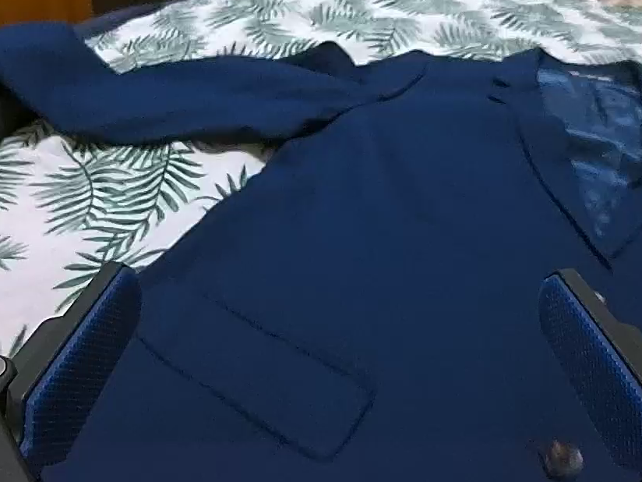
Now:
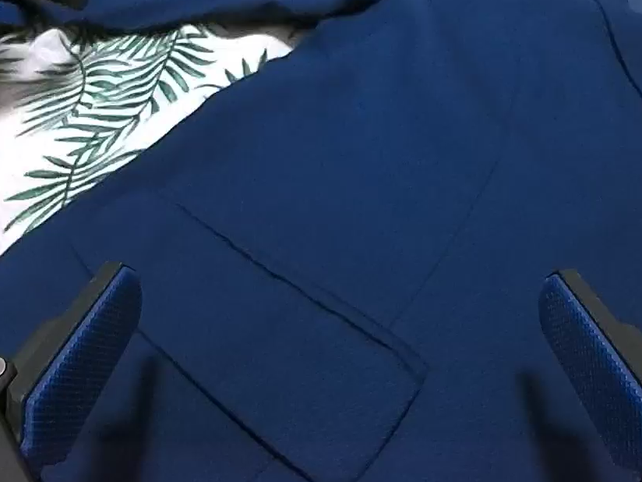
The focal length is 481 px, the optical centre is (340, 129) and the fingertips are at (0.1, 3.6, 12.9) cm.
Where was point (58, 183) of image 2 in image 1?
[93, 274]
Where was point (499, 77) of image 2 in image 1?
[425, 185]
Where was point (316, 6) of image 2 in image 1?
[282, 130]
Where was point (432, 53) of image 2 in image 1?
[373, 169]
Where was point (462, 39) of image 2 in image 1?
[397, 155]
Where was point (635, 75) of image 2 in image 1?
[540, 168]
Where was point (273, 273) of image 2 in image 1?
[269, 332]
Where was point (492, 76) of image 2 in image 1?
[419, 184]
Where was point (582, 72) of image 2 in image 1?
[493, 173]
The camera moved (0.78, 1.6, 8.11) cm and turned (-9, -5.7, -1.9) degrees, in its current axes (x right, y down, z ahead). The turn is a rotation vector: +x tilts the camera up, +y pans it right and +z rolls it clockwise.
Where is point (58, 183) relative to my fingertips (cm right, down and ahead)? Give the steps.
In image 1: (93, 274)
Lens distortion: large, but it mostly cancels out here
Corrected for the turn = (93, 274) rotated by (9, 5.7, 1.9) degrees = (154, 183)
Disparity in x = 154 - 58 = 96 px
Pixels from centre = 154 - 340 = -186 px
Depth = (focal length * move right - pixels from centre * move ahead) / disparity = (481 * 0.78 - (-186) * 8.11) / 96 = (375.18 - (-1508.46)) / 96 = 1883.64 / 96 = 19.6 cm
Right of the camera ≈ -13.2 cm
Down from the camera ≈ 2.5 cm
From the fingertips = (right, down, depth) - fingertips = (-13.2, 2.5, 19.6) - (0.1, 3.6, 12.9) = (-13.3, -1.1, 6.7) cm
If I closed now, would that point be between the fingertips? no
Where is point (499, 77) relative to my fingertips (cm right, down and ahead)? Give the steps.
In image 1: (425, 185)
Lens distortion: too large to triangulate
Estimated depth ≈ 23.6 cm
Right of the camera ≈ 8.2 cm
Down from the camera ≈ -2.7 cm
From the fingertips = (right, down, depth) - fingertips = (8.2, -2.7, 23.6) - (0.1, 3.6, 12.9) = (8.1, -6.3, 10.7) cm
If I closed now, would that point be between the fingertips? no
